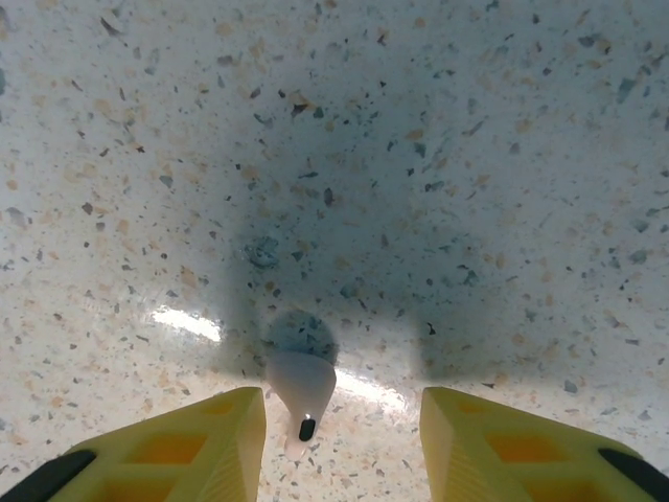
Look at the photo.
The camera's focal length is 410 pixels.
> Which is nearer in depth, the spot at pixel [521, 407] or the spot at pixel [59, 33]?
spot at pixel [59, 33]
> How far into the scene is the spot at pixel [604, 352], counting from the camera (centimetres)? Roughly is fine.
10
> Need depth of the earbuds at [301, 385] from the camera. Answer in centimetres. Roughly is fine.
9
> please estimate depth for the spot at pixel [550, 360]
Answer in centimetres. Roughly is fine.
10
